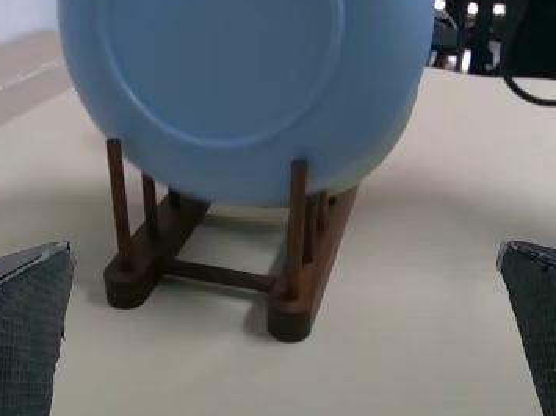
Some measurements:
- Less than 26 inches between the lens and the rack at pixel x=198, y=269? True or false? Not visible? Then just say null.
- true
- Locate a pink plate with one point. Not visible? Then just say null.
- null
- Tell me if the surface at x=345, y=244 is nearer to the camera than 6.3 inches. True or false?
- false
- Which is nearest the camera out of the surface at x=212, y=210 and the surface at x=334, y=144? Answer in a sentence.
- Checking the surface at x=212, y=210 against the surface at x=334, y=144, the one with less depth is the surface at x=334, y=144.
